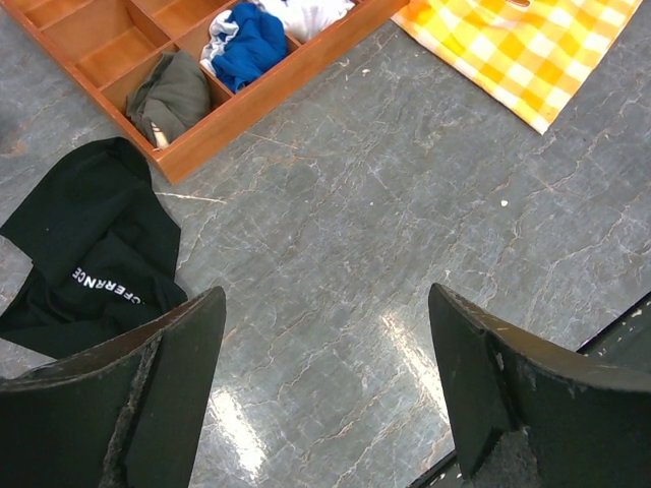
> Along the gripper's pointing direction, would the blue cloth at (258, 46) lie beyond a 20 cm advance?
yep
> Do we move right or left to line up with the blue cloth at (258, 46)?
left
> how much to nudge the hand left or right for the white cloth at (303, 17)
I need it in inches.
left 1.0
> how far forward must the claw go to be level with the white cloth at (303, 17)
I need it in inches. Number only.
13.3
